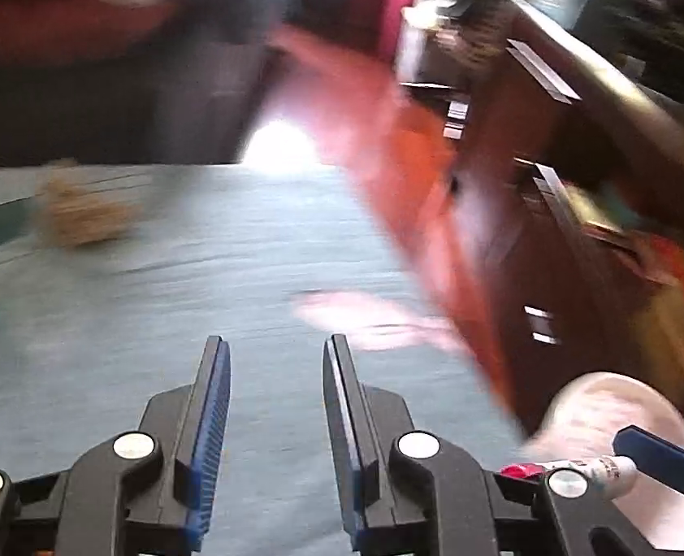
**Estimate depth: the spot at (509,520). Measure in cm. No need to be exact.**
7 cm

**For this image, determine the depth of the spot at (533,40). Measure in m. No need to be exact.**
1.06 m

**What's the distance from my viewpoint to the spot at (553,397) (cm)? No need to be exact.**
81 cm

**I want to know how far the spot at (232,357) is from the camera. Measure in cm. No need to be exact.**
27 cm

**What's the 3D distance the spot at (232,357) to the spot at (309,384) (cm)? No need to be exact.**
5 cm

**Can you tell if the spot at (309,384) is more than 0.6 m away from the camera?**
no

